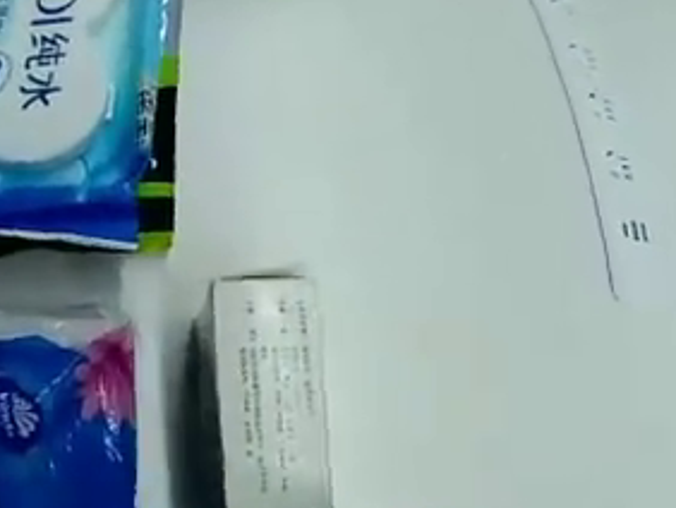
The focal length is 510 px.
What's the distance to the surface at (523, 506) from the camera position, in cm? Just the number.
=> 19.9
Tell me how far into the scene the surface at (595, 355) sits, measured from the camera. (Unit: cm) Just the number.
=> 23.3
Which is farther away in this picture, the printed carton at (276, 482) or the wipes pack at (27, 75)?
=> wipes pack
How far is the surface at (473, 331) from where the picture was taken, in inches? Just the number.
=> 8.4
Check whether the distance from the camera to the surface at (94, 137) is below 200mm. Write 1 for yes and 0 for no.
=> 1
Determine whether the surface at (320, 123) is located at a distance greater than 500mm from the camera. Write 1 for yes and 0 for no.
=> 0
